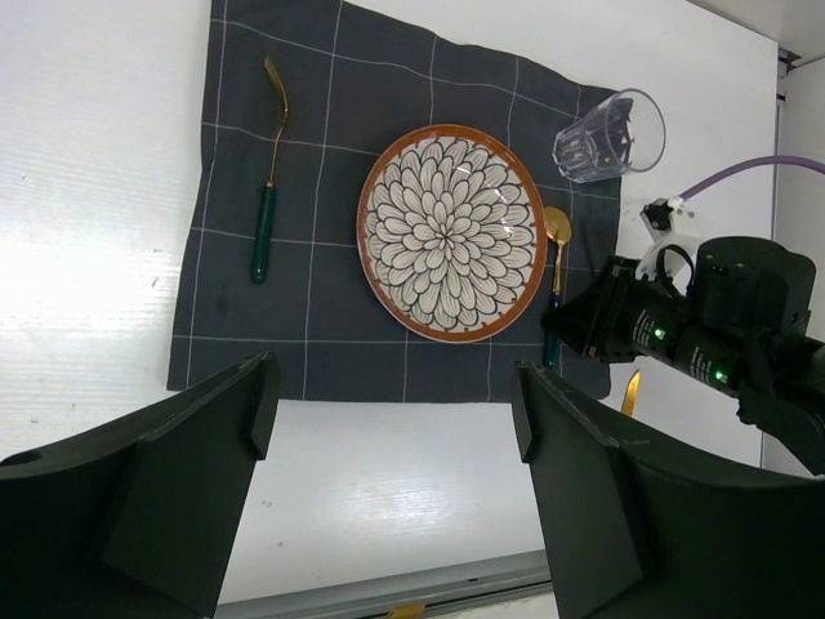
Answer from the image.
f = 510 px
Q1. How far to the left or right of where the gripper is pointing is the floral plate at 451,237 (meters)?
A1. right by 0.043

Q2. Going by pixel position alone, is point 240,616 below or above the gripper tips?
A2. below

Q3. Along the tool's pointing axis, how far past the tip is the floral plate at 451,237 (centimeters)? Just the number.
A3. 30.1

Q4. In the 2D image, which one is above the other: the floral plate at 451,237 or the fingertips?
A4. the floral plate at 451,237

